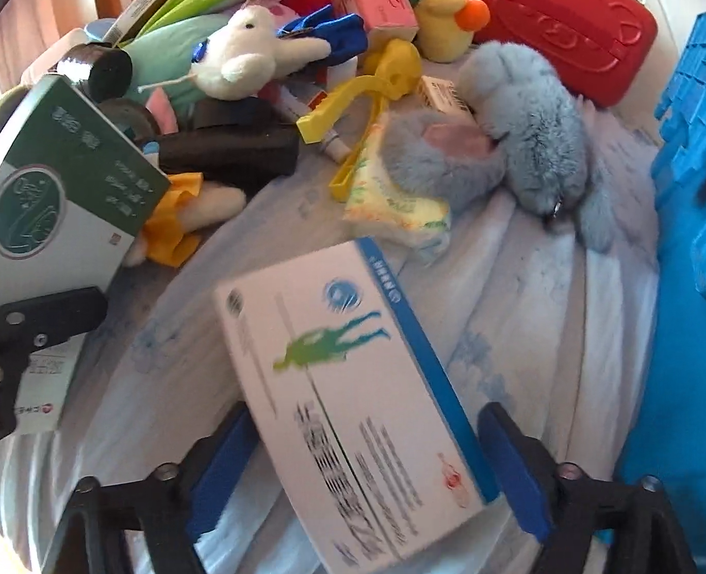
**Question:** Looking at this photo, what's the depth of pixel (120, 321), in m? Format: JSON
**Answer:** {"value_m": 0.130}

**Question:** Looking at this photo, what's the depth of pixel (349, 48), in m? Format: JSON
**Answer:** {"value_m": 0.156}

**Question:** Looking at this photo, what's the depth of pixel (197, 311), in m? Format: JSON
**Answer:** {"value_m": 0.135}

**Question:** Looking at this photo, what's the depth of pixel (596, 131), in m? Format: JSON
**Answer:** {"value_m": 0.281}

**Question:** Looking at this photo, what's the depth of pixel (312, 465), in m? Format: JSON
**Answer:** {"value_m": 0.090}

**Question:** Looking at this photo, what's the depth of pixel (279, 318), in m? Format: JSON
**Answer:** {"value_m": 0.111}

